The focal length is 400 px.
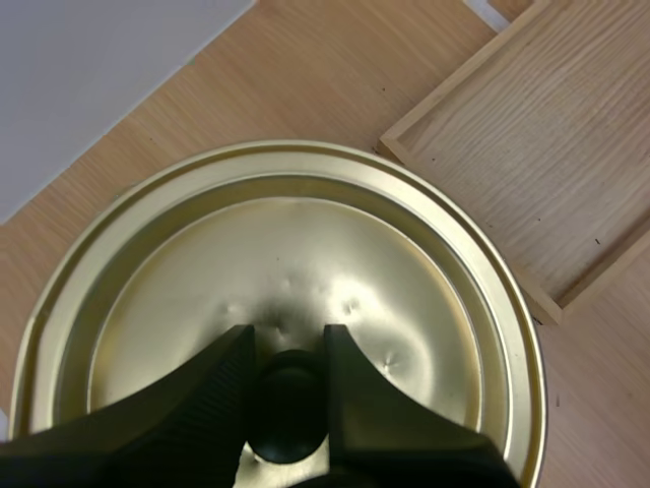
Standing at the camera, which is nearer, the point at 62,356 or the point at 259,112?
the point at 62,356

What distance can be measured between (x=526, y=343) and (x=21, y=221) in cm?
33.2

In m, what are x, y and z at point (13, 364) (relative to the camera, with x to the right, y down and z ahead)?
(-0.222, 0.085, 0.272)

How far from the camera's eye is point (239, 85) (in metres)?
0.287

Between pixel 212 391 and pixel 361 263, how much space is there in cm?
6.9

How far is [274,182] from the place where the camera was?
5.52 inches

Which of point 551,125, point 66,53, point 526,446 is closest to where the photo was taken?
point 526,446

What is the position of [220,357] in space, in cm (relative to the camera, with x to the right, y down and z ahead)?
(-2.9, 3.0, 10.4)

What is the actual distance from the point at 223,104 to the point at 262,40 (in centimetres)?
5.6

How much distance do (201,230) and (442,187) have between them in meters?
0.171

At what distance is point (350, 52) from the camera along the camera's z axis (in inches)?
11.24

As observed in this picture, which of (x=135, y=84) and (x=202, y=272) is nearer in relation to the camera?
(x=202, y=272)

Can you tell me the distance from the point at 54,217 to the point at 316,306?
0.245m

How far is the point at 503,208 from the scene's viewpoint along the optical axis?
25.7 centimetres

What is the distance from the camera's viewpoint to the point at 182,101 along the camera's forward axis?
11.36 inches

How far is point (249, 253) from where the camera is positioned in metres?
0.144

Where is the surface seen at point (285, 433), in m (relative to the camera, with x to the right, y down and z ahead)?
(-0.014, 0.056, 0.116)

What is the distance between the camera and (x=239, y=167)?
0.451 ft

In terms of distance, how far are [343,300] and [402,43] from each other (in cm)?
22.2

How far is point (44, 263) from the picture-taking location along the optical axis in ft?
0.918

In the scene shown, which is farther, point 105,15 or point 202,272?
point 105,15

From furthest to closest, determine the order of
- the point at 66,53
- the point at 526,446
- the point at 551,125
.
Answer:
the point at 66,53 → the point at 551,125 → the point at 526,446

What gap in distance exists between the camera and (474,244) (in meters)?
0.135
